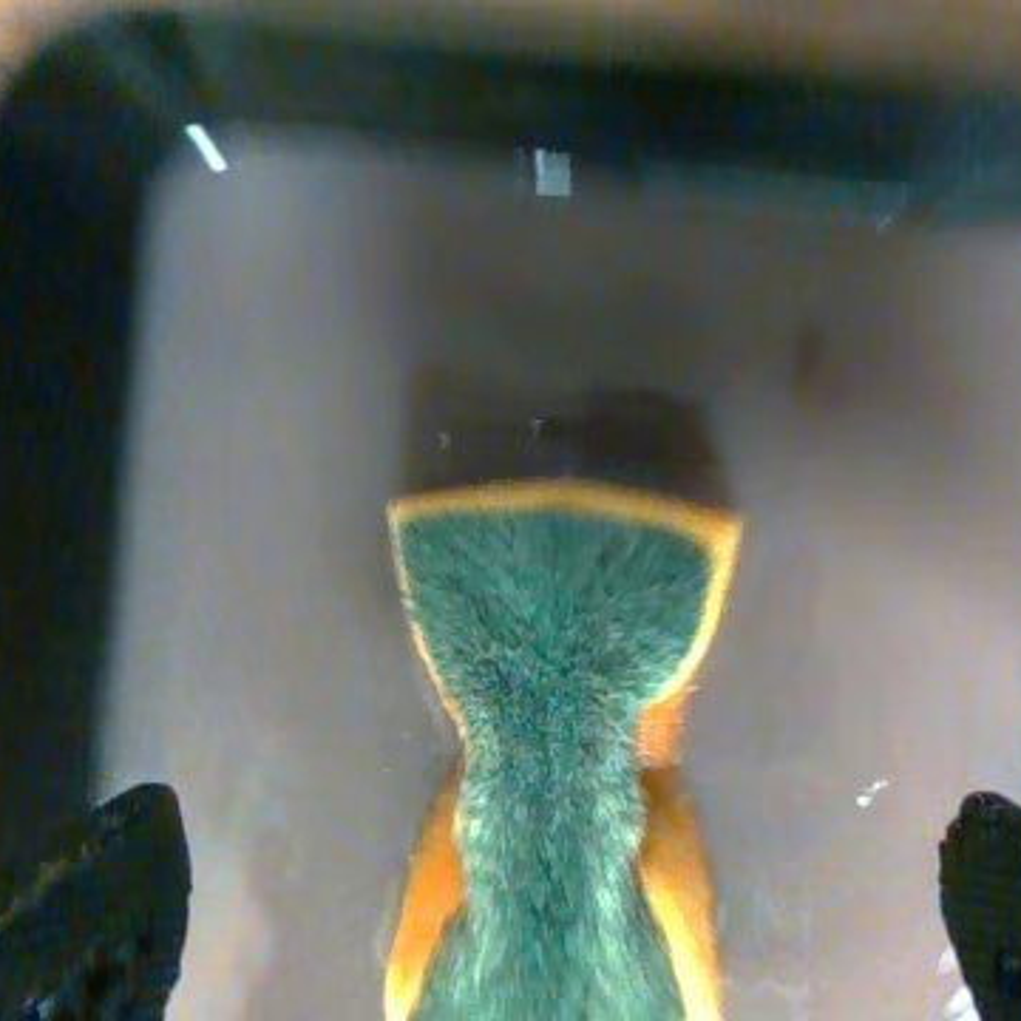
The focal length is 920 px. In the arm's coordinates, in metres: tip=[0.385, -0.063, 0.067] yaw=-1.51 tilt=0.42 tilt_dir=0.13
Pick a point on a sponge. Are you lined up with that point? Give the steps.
Sponge: pixel (562, 571)
Where the gripper would land: (569, 729)
Error right in the picture ≈ -0.001 m
Error up in the picture ≈ 0.023 m
Picture right, in the arm's axes = (cos(yaw), sin(yaw)) = (cos(-1.51), sin(-1.51)) = (0.061, -0.998)
Picture up, in the arm's axes = (-sin(yaw), cos(yaw)) = (0.998, 0.061)
Move = error right × picture right + error up × picture up = -0.001 × (0.061, -0.998) + 0.023 × (0.998, 0.061) = (0.023, 0.002) m
Goal = tip + move = (0.385, -0.063) + (0.023, 0.002) = (0.408, -0.061) m
Length of the move = √(0.023² + 0.002²) = 0.023 m
Lined up (within 0.02 m)? 0.023 ≥ 0.02, so no
